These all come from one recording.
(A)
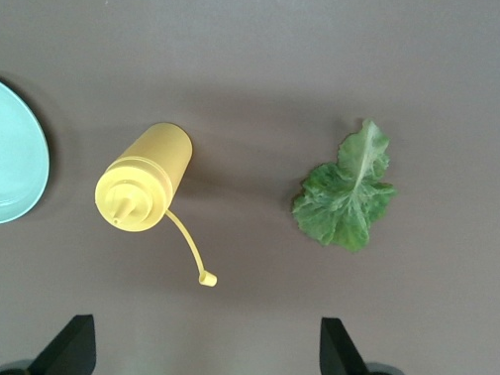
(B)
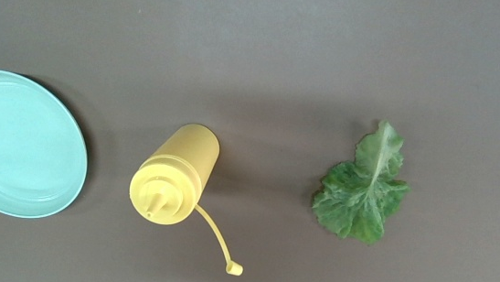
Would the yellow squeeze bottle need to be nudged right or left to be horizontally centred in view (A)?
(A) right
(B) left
(A) right
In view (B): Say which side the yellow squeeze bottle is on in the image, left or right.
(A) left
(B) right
(A) left
